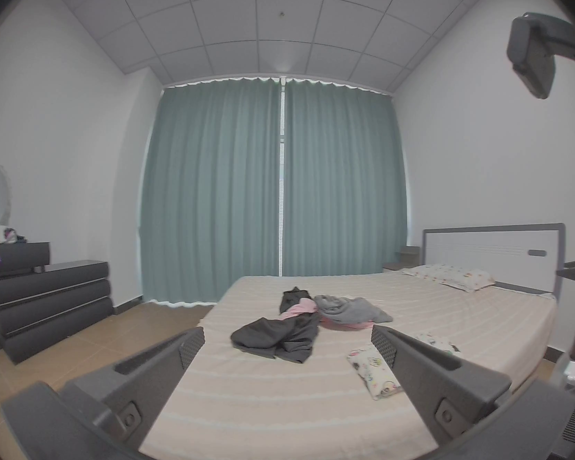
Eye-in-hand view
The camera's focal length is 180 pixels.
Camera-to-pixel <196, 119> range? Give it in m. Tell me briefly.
Roughly 1.87 m from the viewpoint.
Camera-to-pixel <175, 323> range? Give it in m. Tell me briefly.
Roughly 1.33 m from the viewpoint.
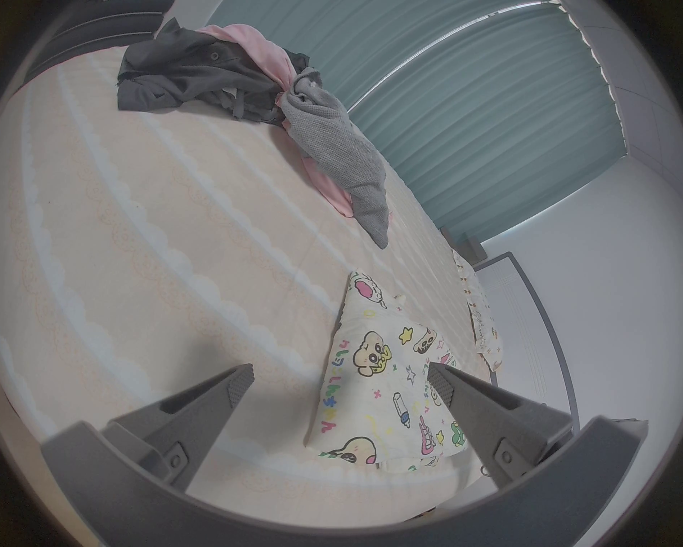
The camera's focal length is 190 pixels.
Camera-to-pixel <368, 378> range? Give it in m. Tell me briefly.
Roughly 0.14 m from the viewpoint.
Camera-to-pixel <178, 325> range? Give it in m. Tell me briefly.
Roughly 0.09 m from the viewpoint.
